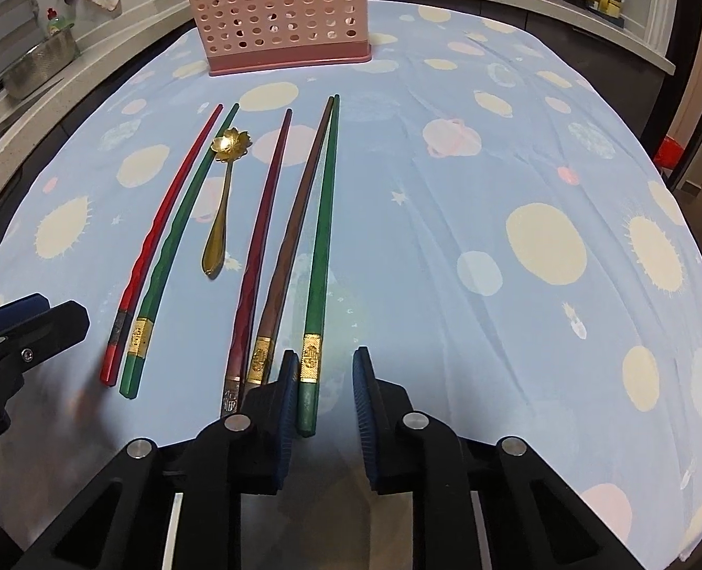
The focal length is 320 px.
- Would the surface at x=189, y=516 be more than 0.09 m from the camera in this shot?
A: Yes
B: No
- B
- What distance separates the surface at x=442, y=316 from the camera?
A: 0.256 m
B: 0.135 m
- B
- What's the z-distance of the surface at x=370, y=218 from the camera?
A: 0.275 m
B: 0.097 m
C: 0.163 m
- C
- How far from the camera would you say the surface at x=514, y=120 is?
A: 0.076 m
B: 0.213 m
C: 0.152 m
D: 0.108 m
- B
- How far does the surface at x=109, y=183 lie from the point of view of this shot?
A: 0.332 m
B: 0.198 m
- B
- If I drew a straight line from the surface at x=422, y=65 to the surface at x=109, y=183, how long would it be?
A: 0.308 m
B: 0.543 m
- A
